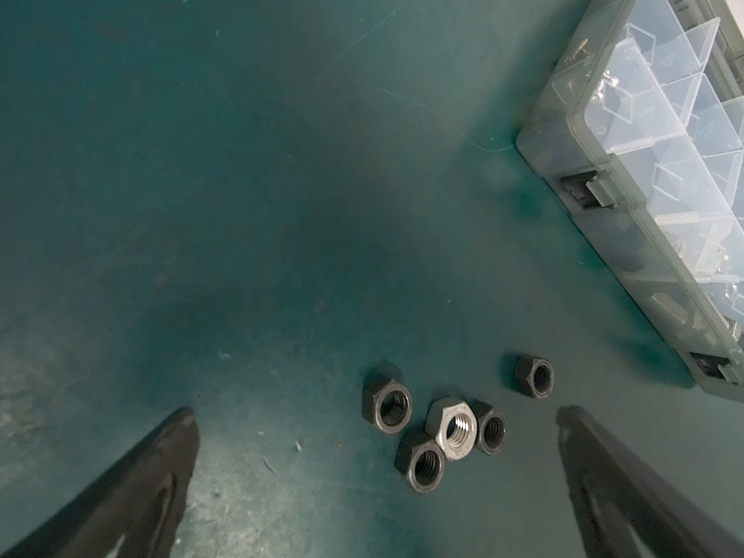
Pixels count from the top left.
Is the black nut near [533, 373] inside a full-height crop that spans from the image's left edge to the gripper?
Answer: No
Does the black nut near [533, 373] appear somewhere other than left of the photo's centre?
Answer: Yes
